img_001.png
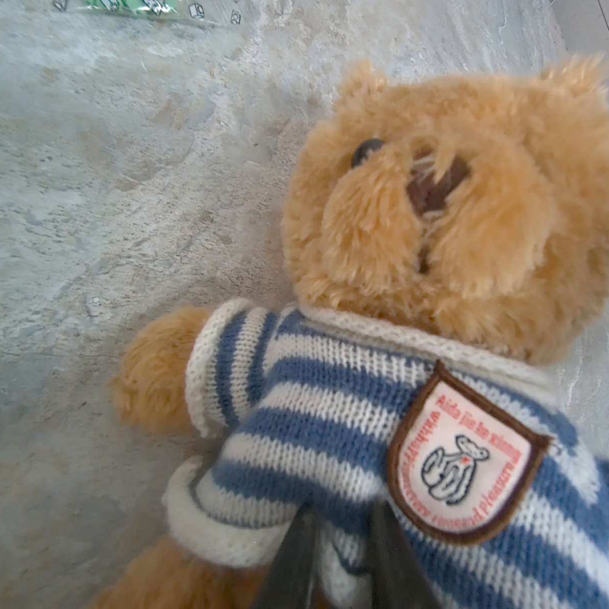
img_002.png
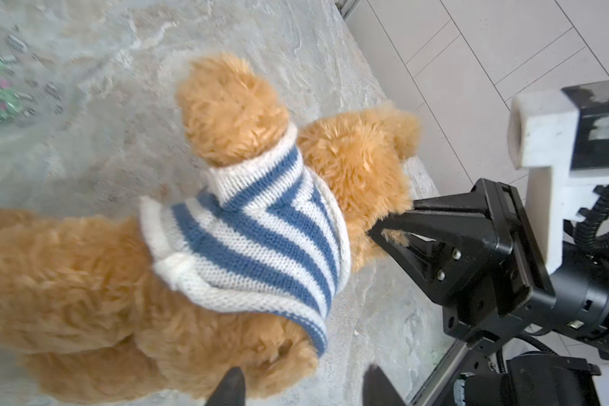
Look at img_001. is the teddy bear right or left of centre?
right
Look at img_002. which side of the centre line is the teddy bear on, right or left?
left
